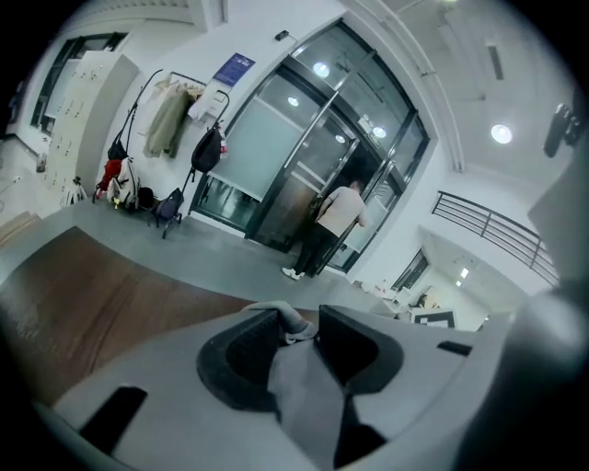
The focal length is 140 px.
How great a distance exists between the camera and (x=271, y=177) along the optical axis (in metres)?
1.910

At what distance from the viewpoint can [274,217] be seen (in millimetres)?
2181

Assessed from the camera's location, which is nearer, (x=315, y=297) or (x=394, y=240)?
(x=315, y=297)

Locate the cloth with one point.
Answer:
(287, 325)

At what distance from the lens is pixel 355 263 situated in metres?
3.180

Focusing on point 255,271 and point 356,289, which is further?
point 356,289

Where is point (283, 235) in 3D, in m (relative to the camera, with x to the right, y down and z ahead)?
(-0.227, -0.017, 2.388)

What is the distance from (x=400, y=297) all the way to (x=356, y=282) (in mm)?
3229

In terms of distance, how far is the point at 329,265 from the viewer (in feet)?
10.073

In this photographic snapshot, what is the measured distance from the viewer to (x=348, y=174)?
219.2 cm

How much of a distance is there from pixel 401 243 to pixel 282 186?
10.749ft

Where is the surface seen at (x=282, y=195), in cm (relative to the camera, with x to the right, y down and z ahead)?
(-22.7, -63.1, 205.4)

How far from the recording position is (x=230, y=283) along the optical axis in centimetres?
119.6

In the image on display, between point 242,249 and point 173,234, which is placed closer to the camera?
point 173,234

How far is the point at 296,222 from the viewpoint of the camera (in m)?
2.335

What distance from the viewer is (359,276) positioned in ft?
10.154

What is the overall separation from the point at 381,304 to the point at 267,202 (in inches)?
141.69

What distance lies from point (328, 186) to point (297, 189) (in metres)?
0.516
